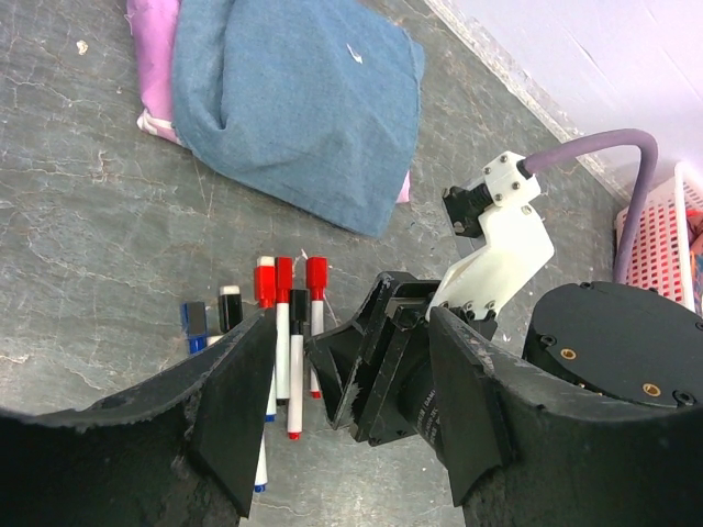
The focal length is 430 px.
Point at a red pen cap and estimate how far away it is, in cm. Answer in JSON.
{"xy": [315, 268], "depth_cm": 32.8}
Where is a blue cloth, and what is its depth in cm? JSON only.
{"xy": [297, 92], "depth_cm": 30.5}
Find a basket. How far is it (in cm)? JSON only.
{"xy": [660, 262], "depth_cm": 54.0}
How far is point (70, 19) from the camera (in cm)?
28.2
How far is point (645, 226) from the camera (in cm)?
58.8
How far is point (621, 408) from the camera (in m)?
0.065
